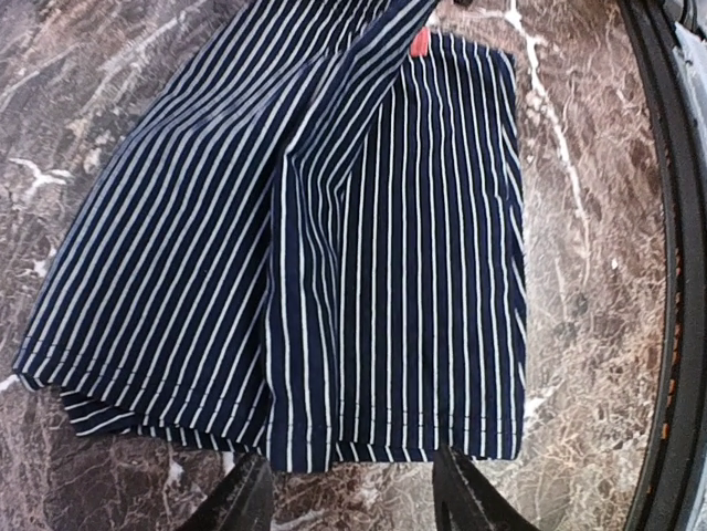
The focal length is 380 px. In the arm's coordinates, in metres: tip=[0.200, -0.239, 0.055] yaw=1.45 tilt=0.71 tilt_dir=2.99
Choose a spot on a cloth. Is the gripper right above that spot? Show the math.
Cloth: pixel (285, 276)
Spot straight below the gripper: (349, 440)
Error right in the picture ≈ -0.021 m
Error up in the picture ≈ 0.059 m
Picture right, in the arm's axes = (cos(yaw), sin(yaw)) = (cos(1.45), sin(1.45)) = (0.121, 0.993)
Picture up, in the arm's axes = (-sin(yaw), cos(yaw)) = (-0.993, 0.121)
Move = error right × picture right + error up × picture up = -0.021 × (0.121, 0.993) + 0.059 × (-0.993, 0.121) = (-0.061, -0.014) m
Target = tip + move = (0.200, -0.239) + (-0.061, -0.014) = (0.139, -0.253) m
Distance to move = √((-0.061)² + (-0.014)²) = 0.063 m
Lined up (within 0.02 m)? 0.063 ≥ 0.02, so no
